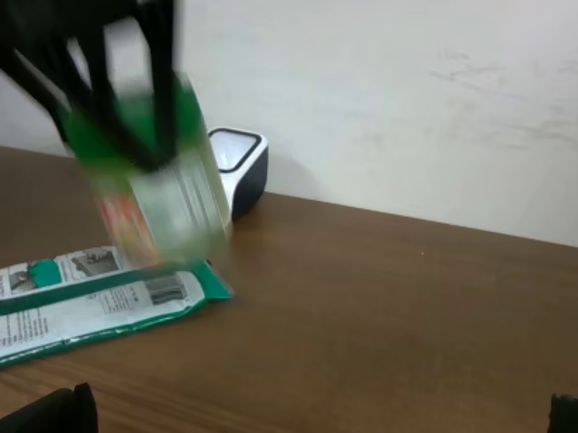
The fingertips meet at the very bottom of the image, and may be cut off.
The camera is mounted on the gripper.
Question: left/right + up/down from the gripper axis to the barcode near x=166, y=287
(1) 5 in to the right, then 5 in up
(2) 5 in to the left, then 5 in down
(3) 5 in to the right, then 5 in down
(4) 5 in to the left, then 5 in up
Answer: (2) 5 in to the left, then 5 in down

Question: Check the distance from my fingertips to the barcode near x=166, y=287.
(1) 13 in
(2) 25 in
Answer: (1) 13 in

